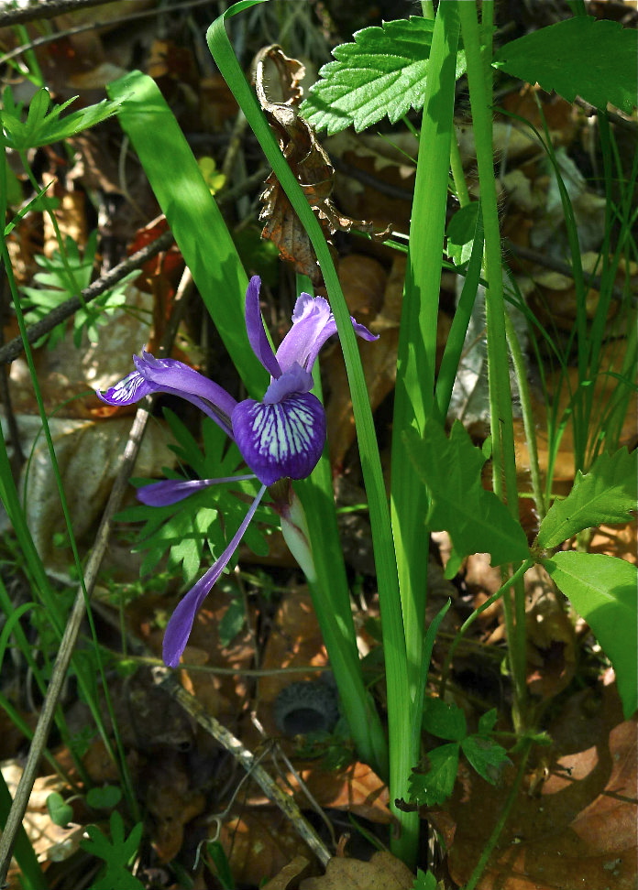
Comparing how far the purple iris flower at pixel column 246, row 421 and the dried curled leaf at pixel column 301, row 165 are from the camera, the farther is the dried curled leaf.
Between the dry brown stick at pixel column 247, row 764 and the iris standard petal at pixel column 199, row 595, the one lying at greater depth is the dry brown stick.
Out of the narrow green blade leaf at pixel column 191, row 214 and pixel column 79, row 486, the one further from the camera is pixel column 79, row 486.
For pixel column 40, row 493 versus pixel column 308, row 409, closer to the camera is pixel column 308, row 409.
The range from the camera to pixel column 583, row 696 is 24.1 cm.
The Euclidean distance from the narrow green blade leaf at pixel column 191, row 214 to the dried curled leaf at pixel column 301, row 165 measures 2.7 cm.
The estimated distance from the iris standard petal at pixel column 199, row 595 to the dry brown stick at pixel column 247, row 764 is 5.8 cm.
